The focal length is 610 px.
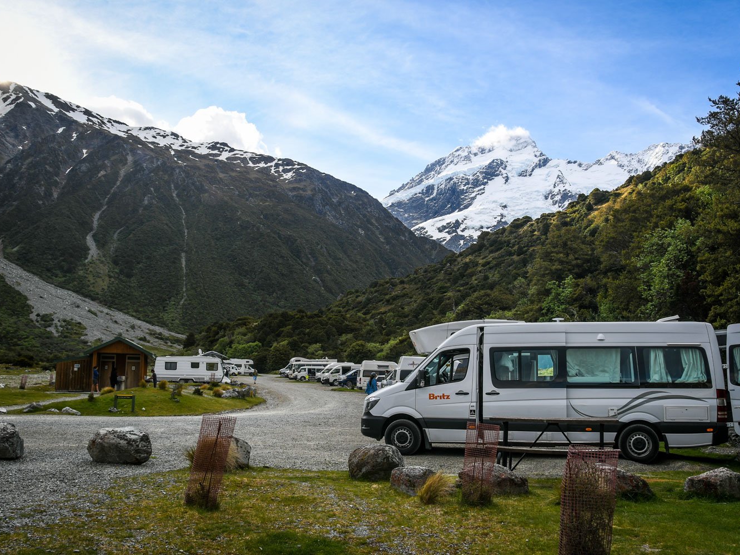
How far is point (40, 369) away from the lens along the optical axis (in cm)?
5791

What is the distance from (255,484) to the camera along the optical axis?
9984 millimetres

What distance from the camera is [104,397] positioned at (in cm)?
2685

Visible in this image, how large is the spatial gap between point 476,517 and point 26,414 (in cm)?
2074

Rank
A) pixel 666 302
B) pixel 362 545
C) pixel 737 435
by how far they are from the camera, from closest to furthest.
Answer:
pixel 362 545 < pixel 737 435 < pixel 666 302

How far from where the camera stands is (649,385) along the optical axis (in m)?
13.4

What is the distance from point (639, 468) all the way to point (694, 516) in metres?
4.67

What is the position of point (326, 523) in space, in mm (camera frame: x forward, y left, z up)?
(7674, 553, -3112)

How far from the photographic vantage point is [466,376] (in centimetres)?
1413

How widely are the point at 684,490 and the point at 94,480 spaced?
9.43 meters

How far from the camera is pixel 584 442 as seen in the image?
43.2 feet

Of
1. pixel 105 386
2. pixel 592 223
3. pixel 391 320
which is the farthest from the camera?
pixel 391 320

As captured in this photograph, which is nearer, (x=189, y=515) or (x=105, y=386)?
(x=189, y=515)

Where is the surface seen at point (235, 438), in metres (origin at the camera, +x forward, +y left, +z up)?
(11.85, 2.63, -3.15)

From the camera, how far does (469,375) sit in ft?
46.3

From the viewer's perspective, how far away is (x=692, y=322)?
44.9ft

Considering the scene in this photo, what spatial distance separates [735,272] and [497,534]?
1566cm

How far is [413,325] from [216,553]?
218 feet

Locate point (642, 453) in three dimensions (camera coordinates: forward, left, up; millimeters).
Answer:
(13232, -5952, -3851)

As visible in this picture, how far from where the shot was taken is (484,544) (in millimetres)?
6935

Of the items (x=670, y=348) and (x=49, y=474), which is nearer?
(x=49, y=474)

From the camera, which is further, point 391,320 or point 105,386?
point 391,320

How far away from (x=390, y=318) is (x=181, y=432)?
2405 inches
